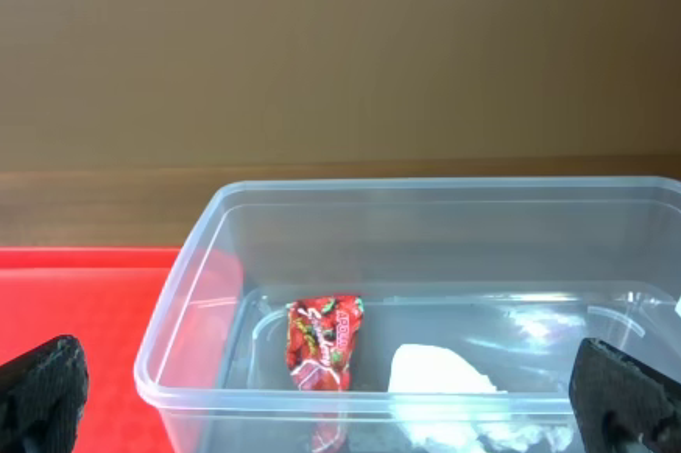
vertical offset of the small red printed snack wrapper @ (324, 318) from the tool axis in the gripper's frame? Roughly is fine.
0.17 meters down
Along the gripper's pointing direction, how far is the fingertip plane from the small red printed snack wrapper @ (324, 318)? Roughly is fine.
0.21 meters
